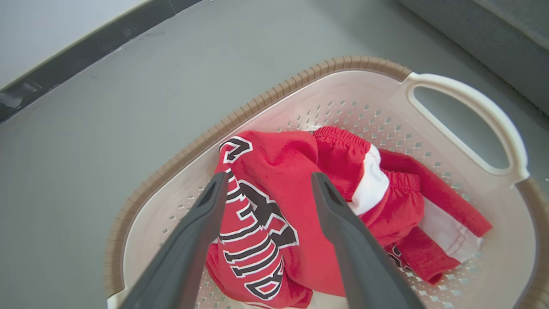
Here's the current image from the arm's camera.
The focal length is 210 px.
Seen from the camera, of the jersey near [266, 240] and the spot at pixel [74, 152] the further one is the spot at pixel [74, 152].
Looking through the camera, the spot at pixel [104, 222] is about 31.3 cm away.
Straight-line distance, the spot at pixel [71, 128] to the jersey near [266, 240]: 44.0 cm.
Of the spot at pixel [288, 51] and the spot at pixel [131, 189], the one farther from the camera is the spot at pixel [288, 51].
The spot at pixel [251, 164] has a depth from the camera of 17.0 cm.
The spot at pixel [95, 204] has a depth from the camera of 32.2 cm.
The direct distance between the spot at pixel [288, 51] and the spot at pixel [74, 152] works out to 43.3 cm.
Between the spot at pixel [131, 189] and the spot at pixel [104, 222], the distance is 6.3 cm.
